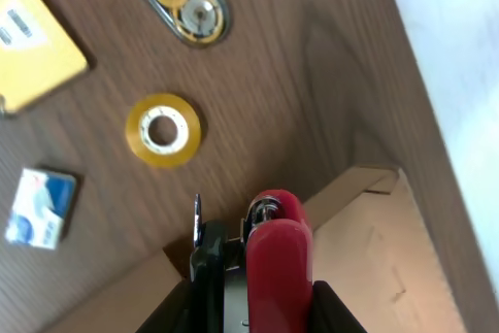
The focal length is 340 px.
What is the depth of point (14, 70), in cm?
21.6
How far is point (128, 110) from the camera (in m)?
0.258
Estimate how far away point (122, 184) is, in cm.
26.3
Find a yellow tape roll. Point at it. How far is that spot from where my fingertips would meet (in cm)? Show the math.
Where the fingertips would meet: pixel (246, 300), depth ≈ 9.5 cm
Yellow tape roll: pixel (159, 105), depth ≈ 25.0 cm
Ahead = object depth - fingertip depth = 25.0 - 9.5 = 15.5 cm
Right of the fingertips ≈ -6.7 cm
Down from the fingertips ≈ -9.1 cm
Distance = sqrt(ahead^2 + right^2 + down^2) = sqrt(15.5^2 + (-6.7)^2 + (-9.1)^2) = 19.2 cm
